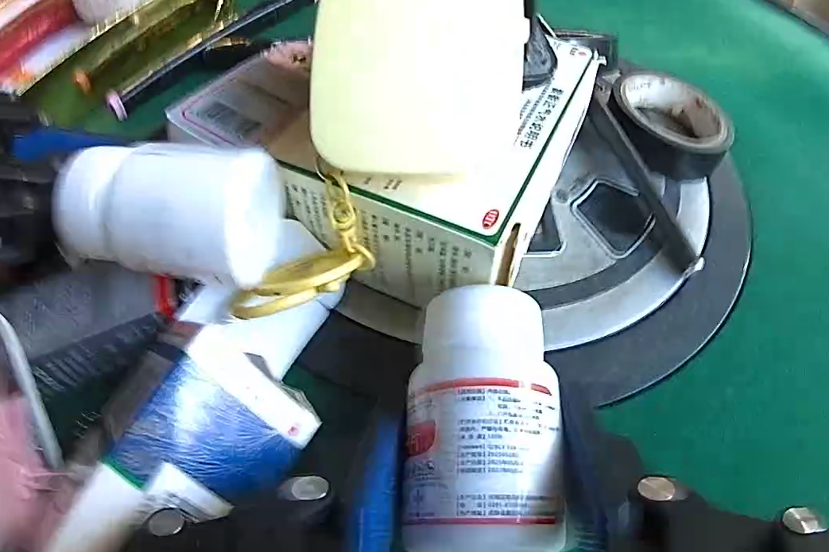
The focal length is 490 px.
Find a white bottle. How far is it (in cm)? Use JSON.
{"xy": [484, 399], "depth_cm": 9.6}
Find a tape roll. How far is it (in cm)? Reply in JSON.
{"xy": [678, 155], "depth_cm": 18.6}
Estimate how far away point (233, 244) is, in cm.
10.1
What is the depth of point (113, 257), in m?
0.104
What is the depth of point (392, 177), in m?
0.116
